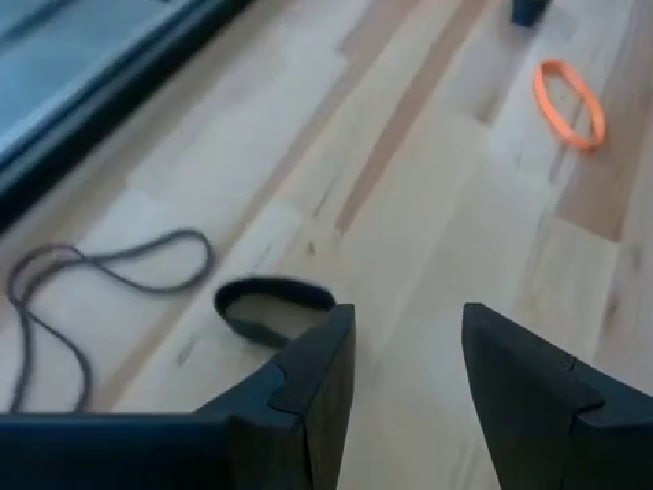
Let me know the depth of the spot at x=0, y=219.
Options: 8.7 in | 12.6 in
8.7 in
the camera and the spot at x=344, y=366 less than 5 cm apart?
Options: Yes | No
No
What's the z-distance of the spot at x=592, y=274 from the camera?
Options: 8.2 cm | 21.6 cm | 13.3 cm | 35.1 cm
21.6 cm
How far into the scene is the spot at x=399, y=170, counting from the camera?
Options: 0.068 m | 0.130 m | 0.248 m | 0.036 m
0.248 m
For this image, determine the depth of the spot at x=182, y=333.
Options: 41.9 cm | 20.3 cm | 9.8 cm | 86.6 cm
20.3 cm
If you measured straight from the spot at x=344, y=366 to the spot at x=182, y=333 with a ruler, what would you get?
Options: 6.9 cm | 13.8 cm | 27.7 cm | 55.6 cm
13.8 cm
